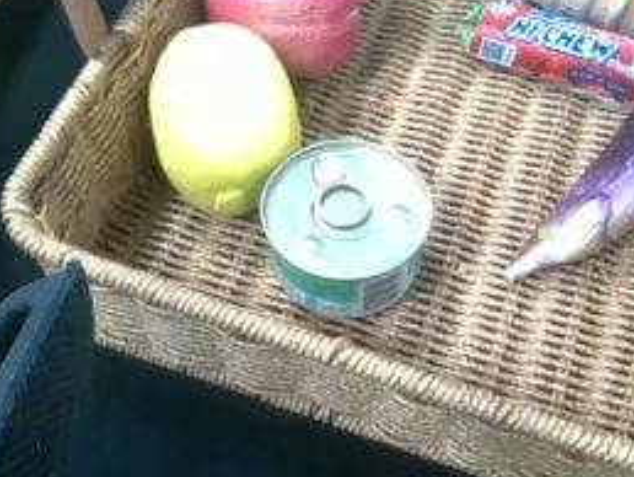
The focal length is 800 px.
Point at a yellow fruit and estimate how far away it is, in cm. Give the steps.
Pixel: (224, 111)
Edge pixels: (224, 25), (224, 215)
Size in pixels = 215 - 25 = 190 px
Physical size ≈ 7.7 cm
Depth = focal length × physical size / size in pixels = 800 × 7.7 / 190 = 32.4 cm
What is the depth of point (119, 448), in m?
0.314
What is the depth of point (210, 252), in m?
0.349
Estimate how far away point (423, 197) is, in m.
0.312
